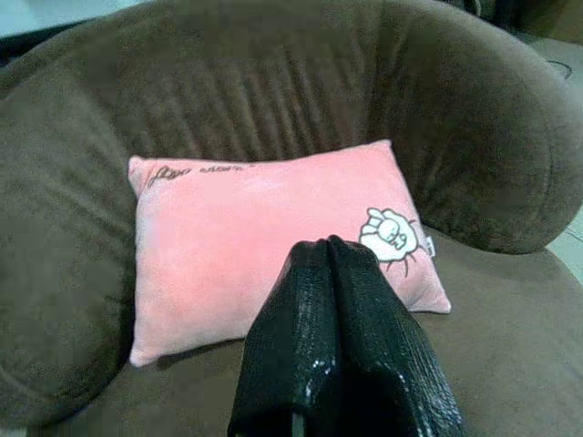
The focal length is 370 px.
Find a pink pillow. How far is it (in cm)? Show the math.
Pixel: (219, 225)
Opposite edges: (136, 261), (415, 213)
Apparent size = √((415 - 136)² + (261 - 213)²) = 283 px
Actual size ≈ 36.9 cm
Distance from the camera = focal length × actual size / apparent size = 370 × 36.9 / 283 = 48.2 cm
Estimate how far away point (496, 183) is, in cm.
52.0
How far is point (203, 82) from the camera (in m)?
0.547
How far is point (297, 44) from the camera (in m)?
0.558
